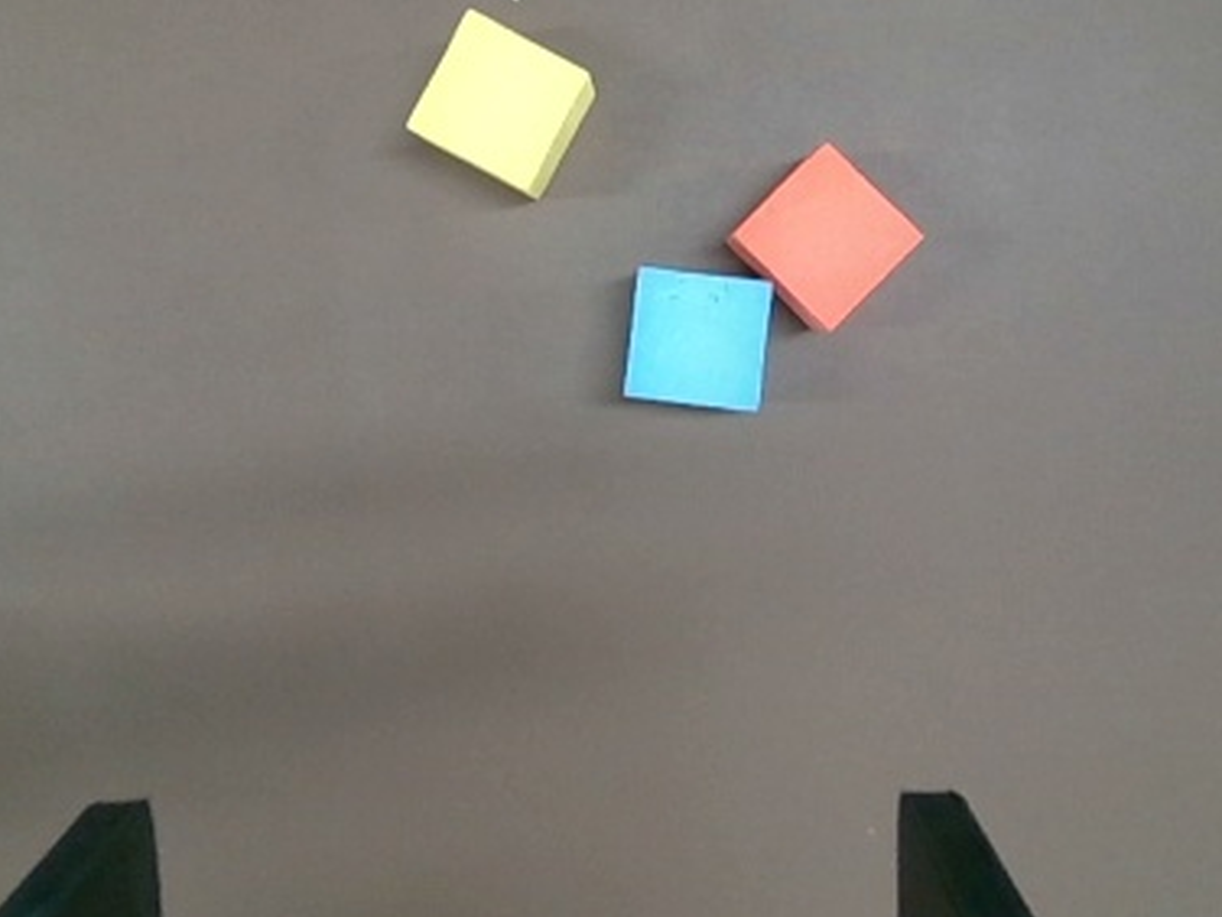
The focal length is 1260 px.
**Question:** If the camera image is displayed rotated a half-turn, which side, right or left, would the yellow block seen at (x=508, y=102) be on relative to the light blue block seen at (x=703, y=323)?
a) left b) right
**Answer:** b

**Question:** Suppose the light blue block seen at (x=703, y=323) was accidentally set down in the yellow block seen at (x=508, y=102)'s spot. To return it, should it go left or right in this view?
a) left b) right
**Answer:** b

**Question:** To drag the orange cube seen at (x=823, y=239) toward the middle of the image, which side of it do you hold, right or left?
a) right b) left
**Answer:** b

**Question:** Suppose the left side of the image were blacked out. Would the orange cube seen at (x=823, y=239) be hidden?
a) yes b) no
**Answer:** b

